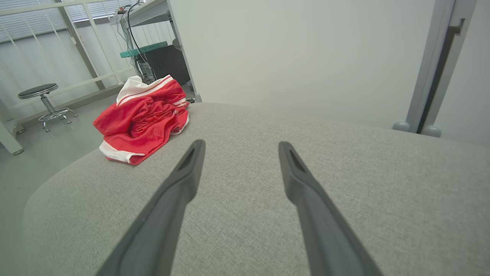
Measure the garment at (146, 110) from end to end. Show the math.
Actual span ≈ 22.5 cm
Edges: (99, 146), (180, 86)
Span in pixels = √((180 − 99)² + (146 − 86)²) = 101 px
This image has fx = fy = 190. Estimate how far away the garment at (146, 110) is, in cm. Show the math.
Distance = focal length × actual span ÷ span in pixels = 190 × 22.5 ÷ 101 = 42.3 cm
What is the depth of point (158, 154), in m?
0.349
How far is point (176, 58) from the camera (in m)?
2.064
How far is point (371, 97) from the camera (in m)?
0.538
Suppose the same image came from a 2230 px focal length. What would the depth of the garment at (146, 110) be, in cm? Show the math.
Distance = focal length × actual span ÷ span in pixels = 2230 × 22.5 ÷ 101 = 496.8 cm
